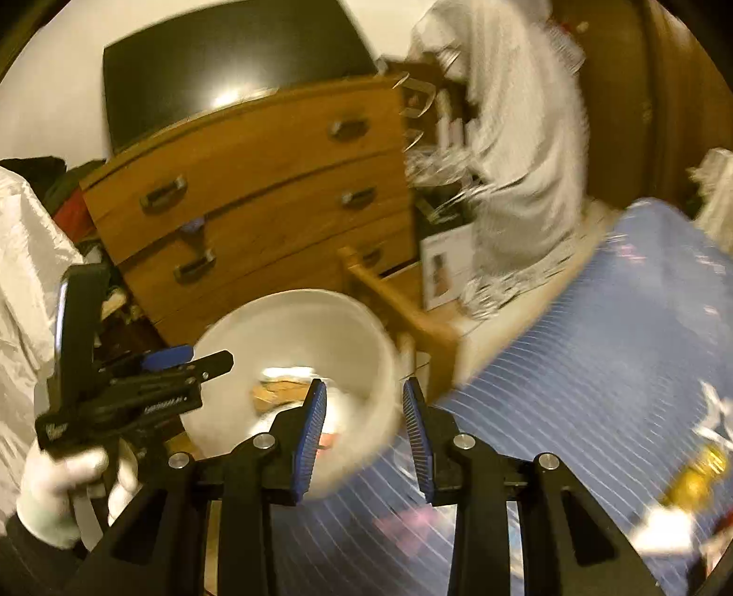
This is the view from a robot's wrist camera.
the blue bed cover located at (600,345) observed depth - 26.0 cm
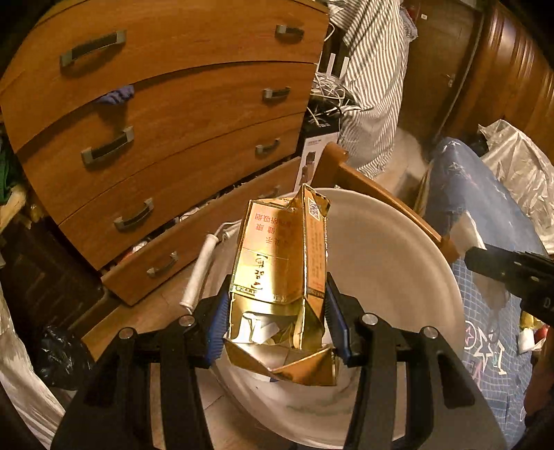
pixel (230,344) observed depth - 8.2 cm
